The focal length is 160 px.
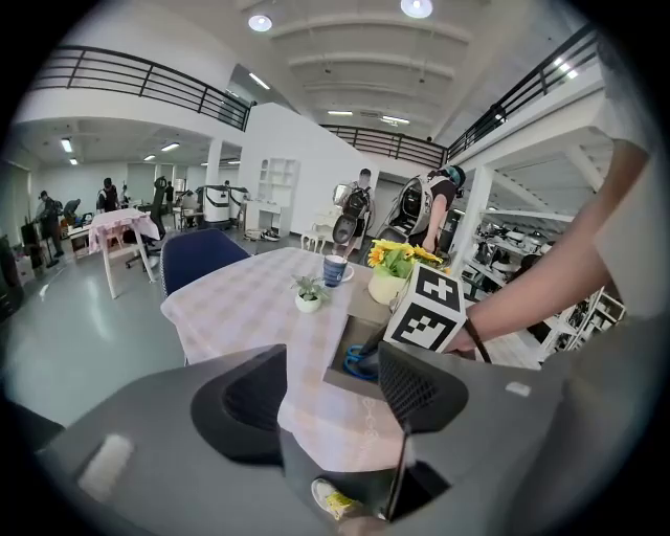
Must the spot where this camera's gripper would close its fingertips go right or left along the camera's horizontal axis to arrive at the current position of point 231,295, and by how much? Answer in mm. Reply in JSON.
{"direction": "left", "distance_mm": 265}

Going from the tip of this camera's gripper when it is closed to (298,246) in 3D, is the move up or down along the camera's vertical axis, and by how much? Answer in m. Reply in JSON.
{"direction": "up", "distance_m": 0.480}

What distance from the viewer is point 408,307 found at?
147 millimetres

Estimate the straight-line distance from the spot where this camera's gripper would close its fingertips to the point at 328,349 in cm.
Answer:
20.1

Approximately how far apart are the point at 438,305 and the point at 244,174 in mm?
5093

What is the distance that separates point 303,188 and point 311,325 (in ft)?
12.69

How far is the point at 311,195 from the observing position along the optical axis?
3.58 metres

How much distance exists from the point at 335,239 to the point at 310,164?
2291 mm

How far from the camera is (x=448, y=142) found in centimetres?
456.9

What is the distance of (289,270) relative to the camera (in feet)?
1.82

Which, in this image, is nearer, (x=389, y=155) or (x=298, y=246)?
(x=298, y=246)

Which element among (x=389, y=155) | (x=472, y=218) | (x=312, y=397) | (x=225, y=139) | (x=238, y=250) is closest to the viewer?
(x=312, y=397)

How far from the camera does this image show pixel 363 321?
35.4 cm

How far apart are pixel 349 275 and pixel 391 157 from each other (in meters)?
5.16

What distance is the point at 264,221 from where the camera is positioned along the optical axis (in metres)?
3.69

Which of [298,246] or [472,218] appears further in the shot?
[298,246]

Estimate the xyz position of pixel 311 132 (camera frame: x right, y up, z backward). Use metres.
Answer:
(-0.524, 3.145, -3.030)

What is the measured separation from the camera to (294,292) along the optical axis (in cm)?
43.4

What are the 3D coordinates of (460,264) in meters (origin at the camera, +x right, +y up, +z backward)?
(2.174, 0.035, -2.301)

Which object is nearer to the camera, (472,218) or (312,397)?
(312,397)

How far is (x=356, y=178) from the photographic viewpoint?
3.25 meters

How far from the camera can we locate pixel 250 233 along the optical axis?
3120 millimetres

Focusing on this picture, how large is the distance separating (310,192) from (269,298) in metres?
3.71

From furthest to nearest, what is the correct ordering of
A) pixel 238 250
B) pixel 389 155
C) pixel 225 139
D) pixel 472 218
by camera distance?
pixel 389 155
pixel 225 139
pixel 472 218
pixel 238 250

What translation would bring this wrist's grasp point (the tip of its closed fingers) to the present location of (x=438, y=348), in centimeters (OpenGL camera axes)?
(10.7, -3.7, -3.5)

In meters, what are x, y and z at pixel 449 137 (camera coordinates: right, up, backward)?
(4.517, 5.038, -4.294)

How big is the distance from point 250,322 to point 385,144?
18.368ft
